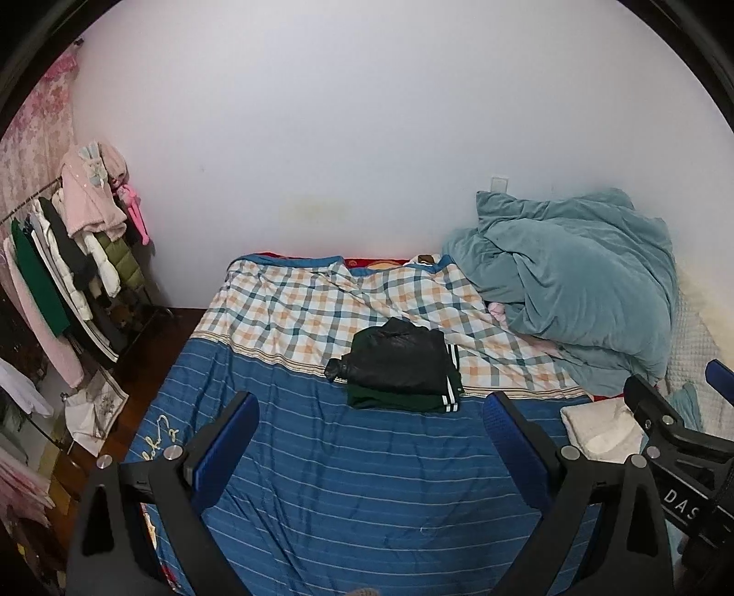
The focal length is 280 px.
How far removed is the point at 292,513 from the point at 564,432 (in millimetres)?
746

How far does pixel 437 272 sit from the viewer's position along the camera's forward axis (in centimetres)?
105.9

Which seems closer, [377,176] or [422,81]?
[422,81]

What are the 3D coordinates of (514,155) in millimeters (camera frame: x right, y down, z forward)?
(582, -620, 898)

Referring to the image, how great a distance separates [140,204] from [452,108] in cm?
173.3

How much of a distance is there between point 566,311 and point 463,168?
2.250 feet

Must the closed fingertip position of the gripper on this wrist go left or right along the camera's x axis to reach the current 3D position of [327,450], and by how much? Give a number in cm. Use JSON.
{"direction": "left", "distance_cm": 10.1}

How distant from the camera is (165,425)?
2.120 ft

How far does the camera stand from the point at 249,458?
609mm

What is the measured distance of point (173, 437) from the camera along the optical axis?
2.041ft

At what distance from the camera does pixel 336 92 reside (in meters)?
0.836

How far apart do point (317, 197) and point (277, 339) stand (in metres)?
0.634

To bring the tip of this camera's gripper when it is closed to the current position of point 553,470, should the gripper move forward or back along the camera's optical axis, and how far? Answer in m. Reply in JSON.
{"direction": "back", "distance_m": 0.068}

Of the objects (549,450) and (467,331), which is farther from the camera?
(467,331)

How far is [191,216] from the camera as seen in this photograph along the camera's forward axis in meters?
1.244

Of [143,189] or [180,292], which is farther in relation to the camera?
[180,292]

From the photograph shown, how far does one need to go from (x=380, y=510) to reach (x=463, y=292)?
2.454 feet

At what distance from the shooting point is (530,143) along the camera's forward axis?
0.845m

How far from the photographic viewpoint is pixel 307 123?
93.0cm

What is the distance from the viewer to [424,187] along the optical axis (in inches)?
41.85

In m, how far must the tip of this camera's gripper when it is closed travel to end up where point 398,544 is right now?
0.573

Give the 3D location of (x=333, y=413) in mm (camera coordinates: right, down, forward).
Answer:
(-94, 277, 724)

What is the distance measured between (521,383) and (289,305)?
0.865m

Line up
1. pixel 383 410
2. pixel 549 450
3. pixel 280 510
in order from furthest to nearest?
1. pixel 383 410
2. pixel 280 510
3. pixel 549 450

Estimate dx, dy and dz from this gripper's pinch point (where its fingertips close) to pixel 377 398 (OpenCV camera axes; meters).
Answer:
(0.023, 0.194, 0.584)

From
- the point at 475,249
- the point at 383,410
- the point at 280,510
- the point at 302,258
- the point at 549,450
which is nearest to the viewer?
the point at 549,450

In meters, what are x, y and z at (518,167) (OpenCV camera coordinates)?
(0.612, -0.583, 0.928)
